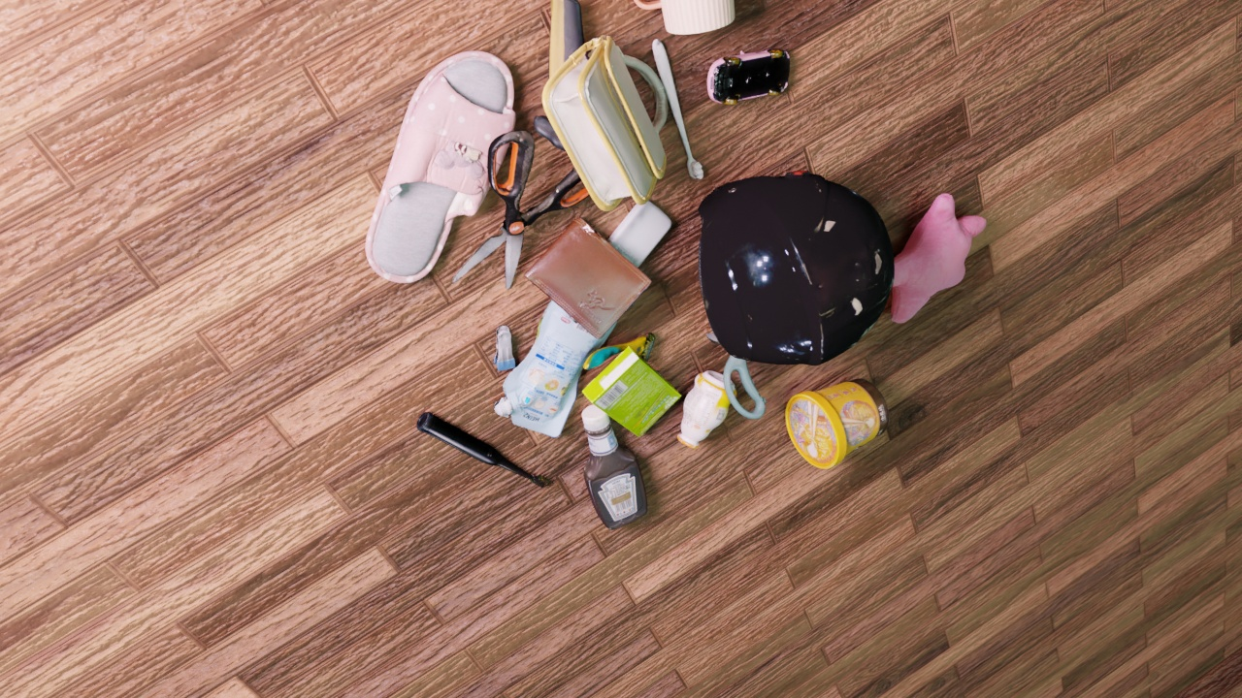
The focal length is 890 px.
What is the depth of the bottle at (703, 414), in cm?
125.7
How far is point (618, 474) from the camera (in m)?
1.228
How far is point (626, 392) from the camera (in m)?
1.174
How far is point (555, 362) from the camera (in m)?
1.124
